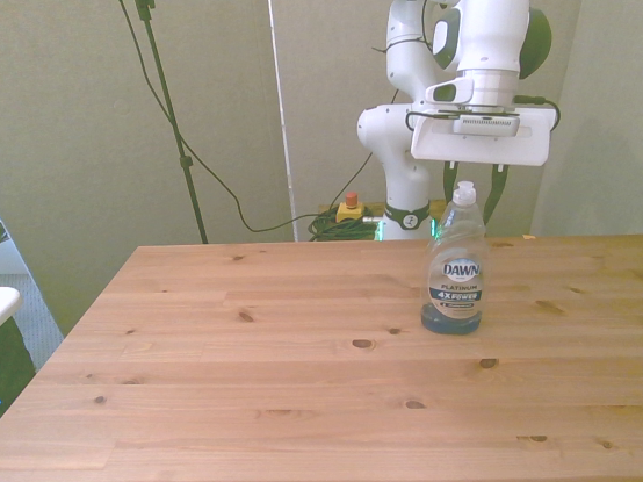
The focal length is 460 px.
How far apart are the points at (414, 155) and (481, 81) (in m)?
0.134
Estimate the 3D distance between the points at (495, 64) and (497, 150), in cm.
11.7
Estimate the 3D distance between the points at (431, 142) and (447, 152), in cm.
2.9
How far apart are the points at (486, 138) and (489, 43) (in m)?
0.125
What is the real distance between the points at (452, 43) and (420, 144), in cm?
14.6
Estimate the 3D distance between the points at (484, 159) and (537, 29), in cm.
21.1
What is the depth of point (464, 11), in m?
0.631
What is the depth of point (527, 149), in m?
0.660
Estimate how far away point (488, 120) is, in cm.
64.7
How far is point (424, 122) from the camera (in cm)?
67.3
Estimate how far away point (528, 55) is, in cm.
69.4
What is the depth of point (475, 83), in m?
0.626
